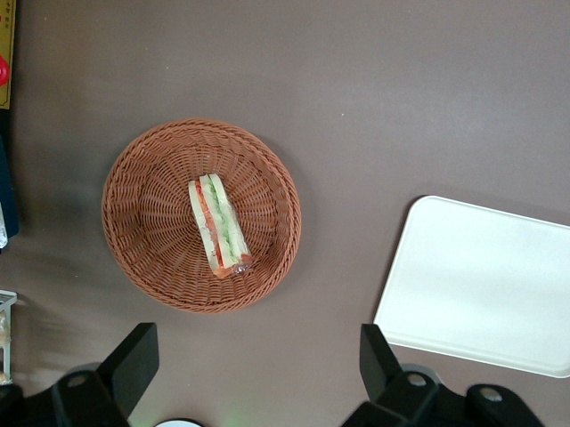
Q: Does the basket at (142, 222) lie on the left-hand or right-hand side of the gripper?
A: left
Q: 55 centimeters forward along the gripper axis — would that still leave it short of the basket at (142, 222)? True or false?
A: False.
